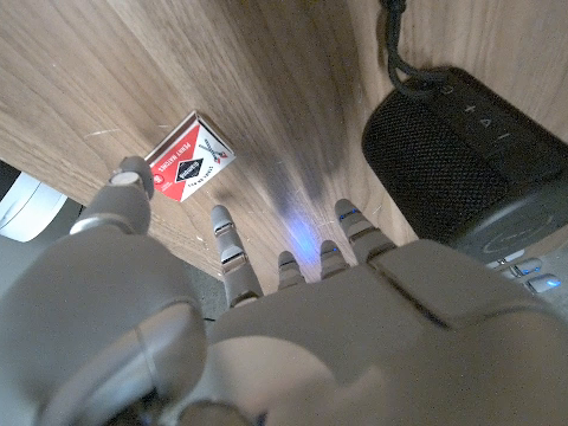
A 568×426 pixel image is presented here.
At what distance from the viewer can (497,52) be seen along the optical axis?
19.4 cm

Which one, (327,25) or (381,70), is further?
(381,70)

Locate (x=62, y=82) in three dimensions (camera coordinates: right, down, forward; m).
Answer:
(-0.109, -0.059, 0.118)

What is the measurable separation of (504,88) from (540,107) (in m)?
0.06

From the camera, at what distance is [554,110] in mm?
262

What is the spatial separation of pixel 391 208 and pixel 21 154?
1.042 feet

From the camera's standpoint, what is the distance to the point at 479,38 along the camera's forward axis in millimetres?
181

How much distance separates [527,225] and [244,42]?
6.62 inches

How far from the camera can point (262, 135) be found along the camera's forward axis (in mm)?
179

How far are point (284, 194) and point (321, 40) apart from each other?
0.11m

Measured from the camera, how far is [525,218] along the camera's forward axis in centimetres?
14.3

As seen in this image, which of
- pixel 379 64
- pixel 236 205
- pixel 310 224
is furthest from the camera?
pixel 310 224

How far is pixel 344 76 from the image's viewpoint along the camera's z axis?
0.17 metres

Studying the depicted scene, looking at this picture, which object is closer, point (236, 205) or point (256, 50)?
point (256, 50)

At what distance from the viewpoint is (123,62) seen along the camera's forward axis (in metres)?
0.12

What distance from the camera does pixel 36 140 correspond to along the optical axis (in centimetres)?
13.1

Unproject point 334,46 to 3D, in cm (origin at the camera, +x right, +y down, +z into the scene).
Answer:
(2.7, -8.5, 15.3)

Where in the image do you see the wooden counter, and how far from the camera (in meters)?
(34, 71), 0.111 meters
